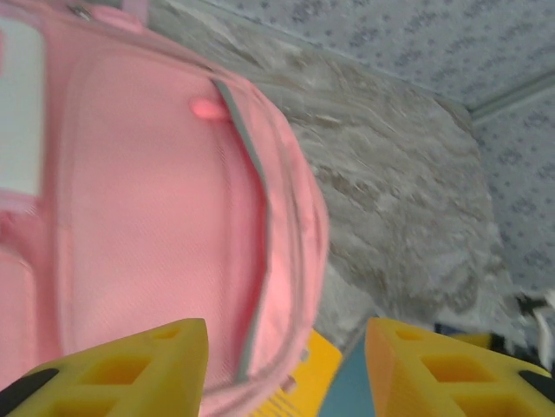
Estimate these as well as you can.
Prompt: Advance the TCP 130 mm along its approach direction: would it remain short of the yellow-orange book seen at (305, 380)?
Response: yes

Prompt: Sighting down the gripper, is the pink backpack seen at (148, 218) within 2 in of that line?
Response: no

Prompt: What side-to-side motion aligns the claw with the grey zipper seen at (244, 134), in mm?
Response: left: 33 mm

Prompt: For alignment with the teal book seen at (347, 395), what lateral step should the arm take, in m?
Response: right: 0.077 m

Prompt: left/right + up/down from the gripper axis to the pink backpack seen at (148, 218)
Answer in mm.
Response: left: 93 mm / down: 39 mm

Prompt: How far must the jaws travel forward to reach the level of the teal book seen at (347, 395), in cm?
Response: 18.6 cm

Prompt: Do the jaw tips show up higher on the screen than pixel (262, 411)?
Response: yes

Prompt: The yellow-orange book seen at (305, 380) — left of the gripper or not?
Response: no

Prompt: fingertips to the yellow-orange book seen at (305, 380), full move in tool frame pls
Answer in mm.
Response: right: 27 mm / down: 254 mm / forward: 177 mm

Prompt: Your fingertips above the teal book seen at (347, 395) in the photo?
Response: yes

